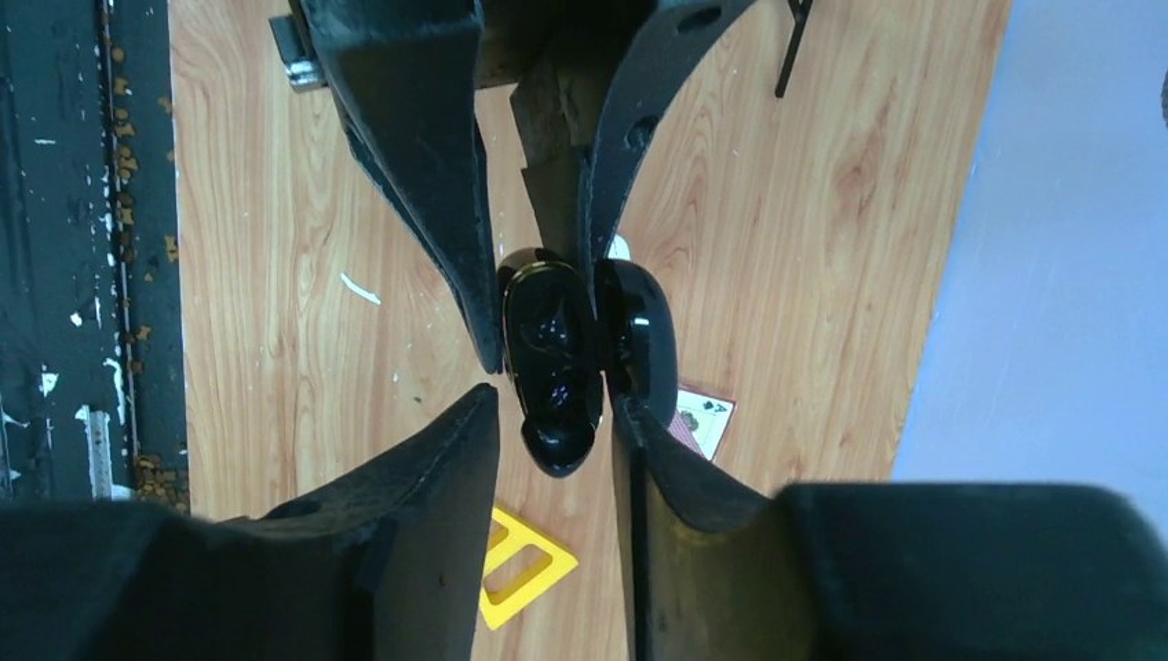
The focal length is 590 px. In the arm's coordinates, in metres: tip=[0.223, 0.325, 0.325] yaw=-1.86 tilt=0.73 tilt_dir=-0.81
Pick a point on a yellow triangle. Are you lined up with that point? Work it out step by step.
Yellow triangle: pixel (500, 605)
Going straight down, the gripper lands at: (550, 394)
Offset right in the picture ~ 0.056 m, ignoring height (the point only appears left of the landing spot because of the viewpoint)
Offset up in the picture ~ -0.312 m
Picture right, in the arm's axes = (cos(yaw), sin(yaw)) = (cos(-1.86), sin(-1.86)) = (-0.285, -0.958)
Picture up, in the arm's axes = (-sin(yaw), cos(yaw)) = (0.958, -0.285)
Move = offset right * picture right + offset up * picture up = 0.056 * (-0.285, -0.958) + (-0.312) * (0.958, -0.285) = (-0.315, 0.035) m
New position = tip + move = (0.223, 0.325) + (-0.315, 0.035) = (-0.092, 0.360) m
Length of the move = sqrt((-0.315)**2 + 0.035**2) = 0.317 m
Lined up (within 0.02 m)? 0.317 >= 0.02, so no
